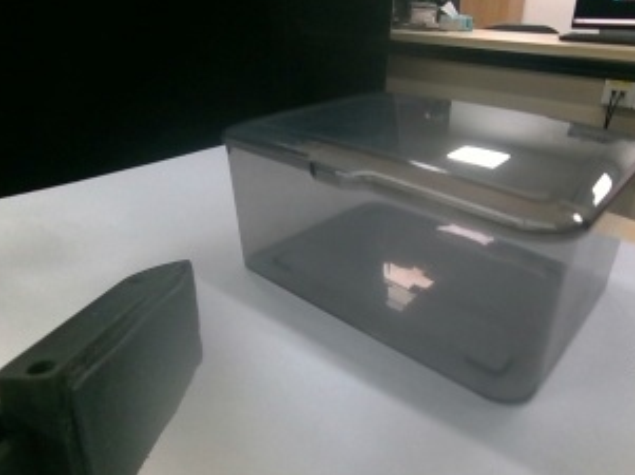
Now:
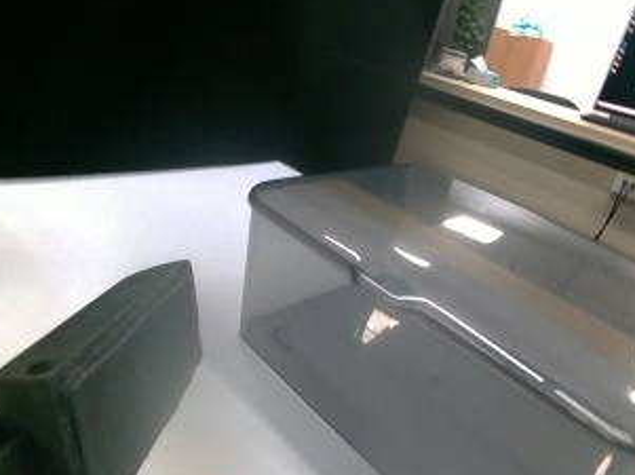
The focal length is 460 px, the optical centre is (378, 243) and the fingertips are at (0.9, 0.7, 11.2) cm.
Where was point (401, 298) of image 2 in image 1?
[352, 175]
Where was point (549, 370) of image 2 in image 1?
[472, 195]
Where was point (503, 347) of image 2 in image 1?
[435, 189]
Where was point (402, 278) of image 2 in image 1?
[356, 163]
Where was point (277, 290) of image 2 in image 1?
[270, 220]
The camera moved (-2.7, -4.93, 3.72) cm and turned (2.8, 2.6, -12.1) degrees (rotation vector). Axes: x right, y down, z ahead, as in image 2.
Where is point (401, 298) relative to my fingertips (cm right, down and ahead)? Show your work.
Match in image 1: (352, 175)
Lens distortion: small
Without the rotation = (352, 175) rotated by (-2.8, -2.6, 12.1) degrees = (344, 191)
Shift in y = 191 - 298 = -107 px
Pixels from centre = 191 - 243 = -52 px
Depth = (focal length * move down - pixels from centre * move ahead) / shift = (460 * (-4.93) - (-52) * 3.72) / (-107) = (-2267.8 - (-193.44)) / (-107) = -2074.36 / (-107) = 19.4 cm
Right of the camera = (x - centre x) * depth / focal length = (401 - 378) * 19.4 / 460 = 1.0 cm
Down from the camera = (y - centre y) * depth / focal length = (298 - 243) * 19.4 / 460 = 2.3 cm
Offset = (right, down, depth) - fingertips = (1.0, 2.3, 19.4) - (0.9, 0.7, 11.2) = (0.1, 1.6, 8.2) cm
Between the fingers? no
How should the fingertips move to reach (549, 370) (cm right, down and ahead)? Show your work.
Match in image 1: (472, 195)
Lens distortion: small
Without the rotation = (472, 195) rotated by (-2.8, -2.6, 12.1) degrees = (456, 236)
Shift in y = 236 - 370 = -134 px
Pixels from centre = 236 - 243 = -7 px
Depth = (focal length * move down - pixels from centre * move ahead) / shift = (460 * (-4.93) - (-7) * 3.72) / (-134) = (-2267.8 - (-26.04)) / (-134) = -2241.76 / (-134) = 16.7 cm
Right of the camera = (x - centre x) * depth / focal length = (549 - 378) * 16.7 / 460 = 6.2 cm
Down from the camera = (y - centre y) * depth / focal length = (370 - 243) * 16.7 / 460 = 4.6 cm
Offset = (right, down, depth) - fingertips = (6.2, 4.6, 16.7) - (0.9, 0.7, 11.2) = (5.3, 3.9, 5.5) cm
Between the fingers? no
